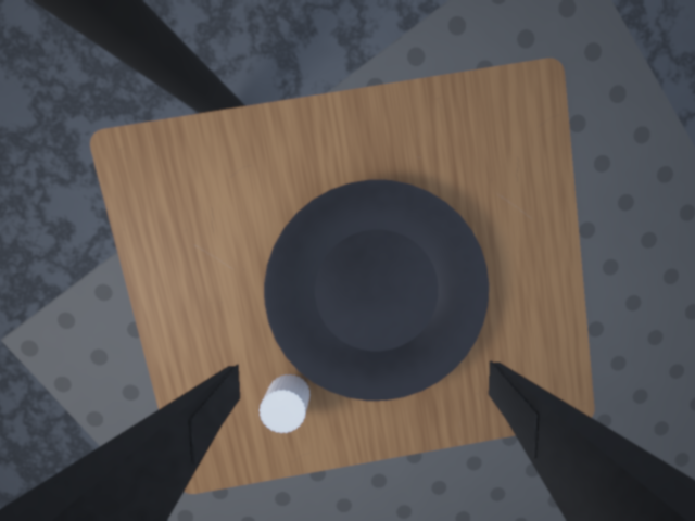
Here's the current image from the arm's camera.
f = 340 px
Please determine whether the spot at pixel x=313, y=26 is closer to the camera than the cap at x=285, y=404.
Nope.

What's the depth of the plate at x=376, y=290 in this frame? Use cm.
32.0 centimeters.

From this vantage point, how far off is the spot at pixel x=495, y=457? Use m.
0.342 meters.

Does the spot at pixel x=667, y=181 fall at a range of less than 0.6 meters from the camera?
Yep.

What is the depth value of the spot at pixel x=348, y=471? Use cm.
34.8 centimeters.

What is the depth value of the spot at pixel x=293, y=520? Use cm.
35.6 centimeters.

